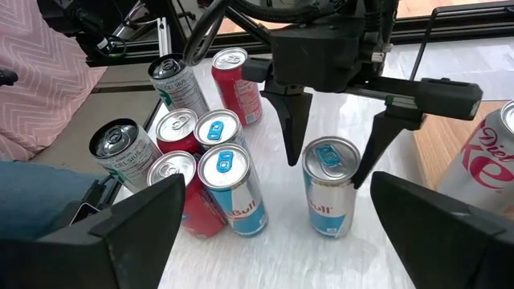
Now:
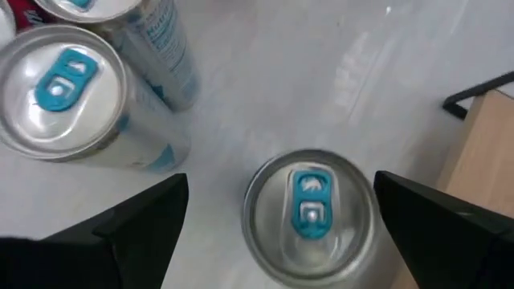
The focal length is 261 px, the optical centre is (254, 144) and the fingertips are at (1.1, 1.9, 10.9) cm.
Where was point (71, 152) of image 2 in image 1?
[228, 185]
